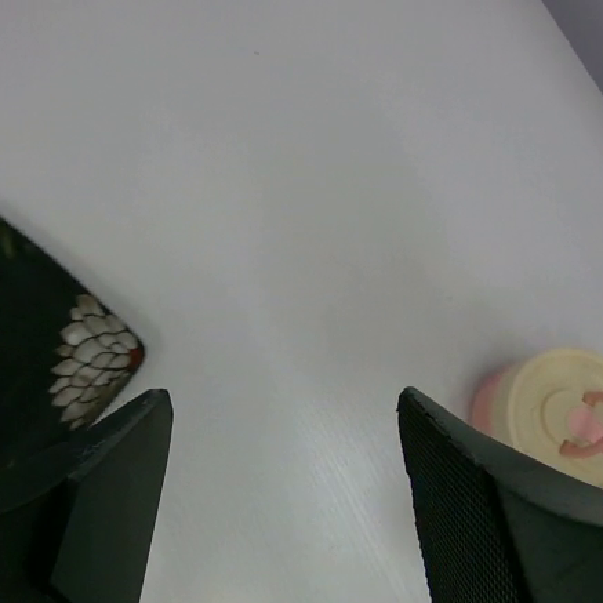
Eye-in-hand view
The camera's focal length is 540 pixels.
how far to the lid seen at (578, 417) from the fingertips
About 329 millimeters from the lid seen at (578, 417).

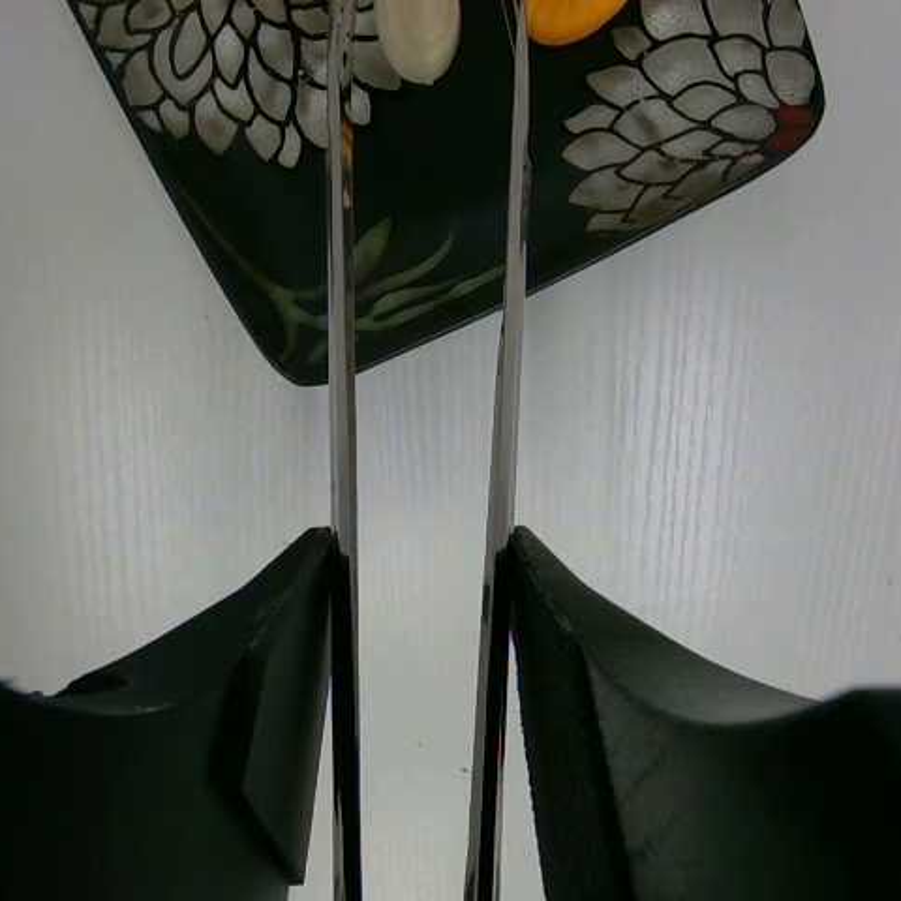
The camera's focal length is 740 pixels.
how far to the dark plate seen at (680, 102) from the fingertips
About 174 millimeters from the dark plate seen at (680, 102).

